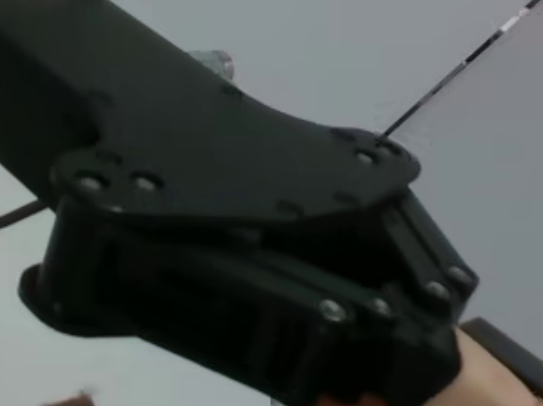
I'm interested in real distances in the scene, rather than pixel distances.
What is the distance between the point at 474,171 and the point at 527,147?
40 mm

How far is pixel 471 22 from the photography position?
2.503 ft

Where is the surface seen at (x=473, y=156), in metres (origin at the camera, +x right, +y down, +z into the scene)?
(0.131, -0.030, 0.724)

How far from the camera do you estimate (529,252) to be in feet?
2.091

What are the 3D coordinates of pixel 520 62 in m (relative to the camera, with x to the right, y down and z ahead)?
(0.165, -0.094, 0.741)

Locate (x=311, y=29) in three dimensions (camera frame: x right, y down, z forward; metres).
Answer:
(0.027, -0.119, 0.756)

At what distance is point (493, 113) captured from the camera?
0.734 metres

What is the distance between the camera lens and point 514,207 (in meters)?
0.668

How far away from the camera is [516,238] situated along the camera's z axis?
652mm

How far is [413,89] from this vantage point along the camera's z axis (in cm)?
78.9

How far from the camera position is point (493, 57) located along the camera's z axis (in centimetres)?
76.6

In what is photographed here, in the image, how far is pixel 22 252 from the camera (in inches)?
25.06

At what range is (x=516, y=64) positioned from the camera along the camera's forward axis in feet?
2.440

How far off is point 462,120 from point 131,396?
29.7 cm
